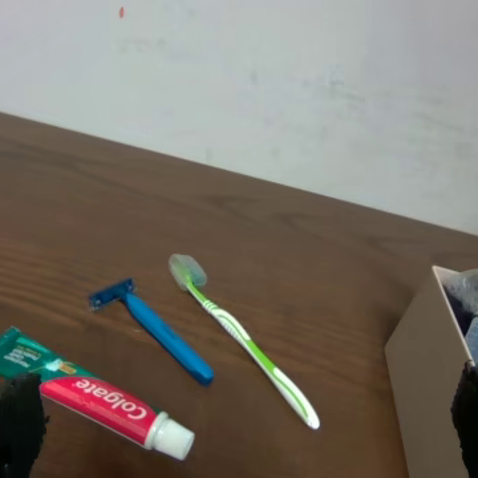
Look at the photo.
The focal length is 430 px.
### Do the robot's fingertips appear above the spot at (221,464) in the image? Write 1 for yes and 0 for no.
1

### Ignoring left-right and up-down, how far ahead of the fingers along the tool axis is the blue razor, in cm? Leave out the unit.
22.2

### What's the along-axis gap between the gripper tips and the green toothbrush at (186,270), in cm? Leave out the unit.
26.3

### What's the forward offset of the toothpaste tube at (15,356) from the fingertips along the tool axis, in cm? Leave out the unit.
14.2

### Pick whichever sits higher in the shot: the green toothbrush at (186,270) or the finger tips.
the green toothbrush at (186,270)

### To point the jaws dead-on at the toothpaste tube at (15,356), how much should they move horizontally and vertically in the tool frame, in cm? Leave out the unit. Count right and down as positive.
[-14.4, 11.5]

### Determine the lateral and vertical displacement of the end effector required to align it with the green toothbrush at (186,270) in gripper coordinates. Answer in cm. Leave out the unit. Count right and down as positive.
[-4.9, 12.1]

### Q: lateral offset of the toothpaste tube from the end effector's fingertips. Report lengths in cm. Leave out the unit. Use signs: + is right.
-14.4

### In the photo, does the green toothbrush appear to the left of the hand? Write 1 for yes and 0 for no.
1

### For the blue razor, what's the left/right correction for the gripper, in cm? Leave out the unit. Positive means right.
-9.6

